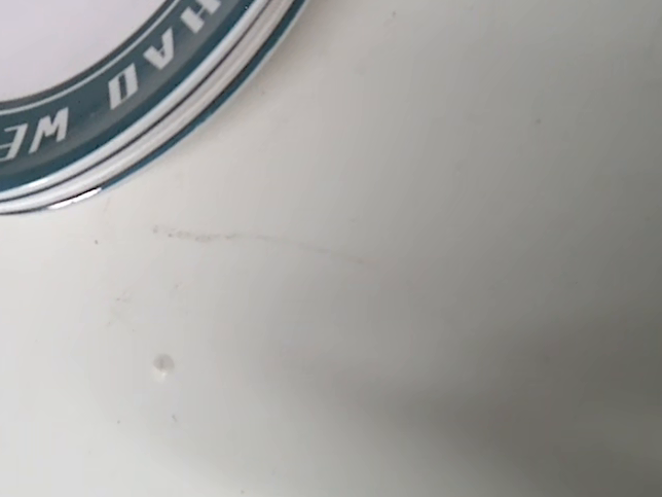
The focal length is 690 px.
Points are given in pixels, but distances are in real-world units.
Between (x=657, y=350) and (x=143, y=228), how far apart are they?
0.351 feet

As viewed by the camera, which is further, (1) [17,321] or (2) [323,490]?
(1) [17,321]

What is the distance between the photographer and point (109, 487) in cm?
16.1

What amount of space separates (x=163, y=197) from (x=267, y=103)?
3.2cm

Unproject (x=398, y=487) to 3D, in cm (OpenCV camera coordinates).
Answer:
(1.2, 4.6, 15.0)

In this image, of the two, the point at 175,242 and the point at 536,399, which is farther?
the point at 175,242

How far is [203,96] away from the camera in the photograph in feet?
0.463

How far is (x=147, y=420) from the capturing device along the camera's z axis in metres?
0.162

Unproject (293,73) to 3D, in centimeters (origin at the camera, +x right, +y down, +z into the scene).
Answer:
(-1.0, -3.8, 16.8)

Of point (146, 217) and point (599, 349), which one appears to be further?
point (146, 217)

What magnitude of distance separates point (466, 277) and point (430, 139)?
2.8 cm

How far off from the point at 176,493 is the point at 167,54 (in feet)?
0.305

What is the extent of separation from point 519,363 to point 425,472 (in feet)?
0.088

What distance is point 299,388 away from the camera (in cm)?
15.7

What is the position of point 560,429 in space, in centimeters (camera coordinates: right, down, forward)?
(4.0, 3.2, 14.6)

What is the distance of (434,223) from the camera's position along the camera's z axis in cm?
15.7

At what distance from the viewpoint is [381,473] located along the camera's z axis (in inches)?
5.94

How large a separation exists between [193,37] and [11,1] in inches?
2.53

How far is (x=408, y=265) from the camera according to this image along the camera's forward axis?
0.513 feet

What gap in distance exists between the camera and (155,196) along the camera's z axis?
0.172 metres

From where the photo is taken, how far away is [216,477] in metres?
0.157
